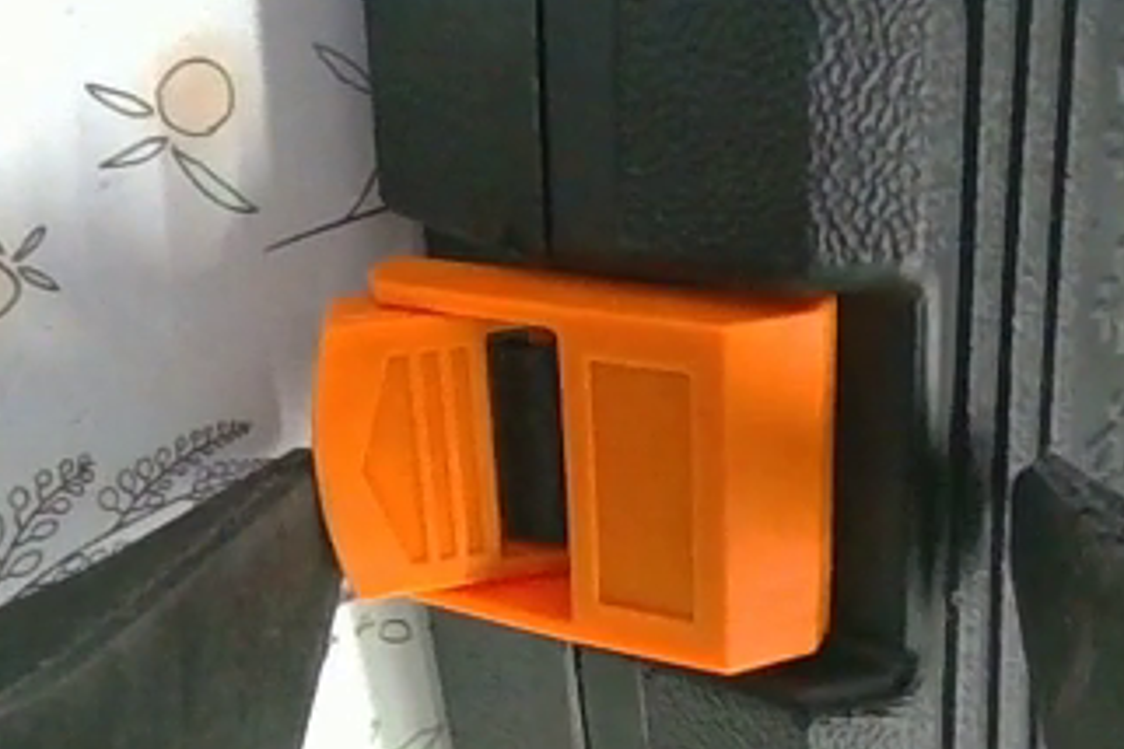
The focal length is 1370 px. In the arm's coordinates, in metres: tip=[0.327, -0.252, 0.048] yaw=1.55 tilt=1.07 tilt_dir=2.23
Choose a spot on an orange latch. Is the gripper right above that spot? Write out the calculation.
Orange latch: pixel (702, 397)
Spot straight below the gripper: (673, 478)
Error right in the picture ≈ -0.018 m (as if seen from straight overhead; perspective puts the point's pixel right of the landing spot)
Error up in the picture ≈ 0.019 m
Picture right, in the arm's axes = (cos(yaw), sin(yaw)) = (cos(1.55), sin(1.55)) = (0.021, 1.000)
Picture up, in the arm's axes = (-sin(yaw), cos(yaw)) = (-1.000, 0.021)
Move = error right × picture right + error up × picture up = -0.018 × (0.021, 1.000) + 0.019 × (-1.000, 0.021) = (-0.019, -0.018) m
New position = tip + move = (0.327, -0.252) + (-0.019, -0.018) = (0.308, -0.270) m
Length of the move = √((-0.019)² + (-0.018)²) = 0.026 m
Lined up (within 0.02 m)? 0.026 ≥ 0.02, so no
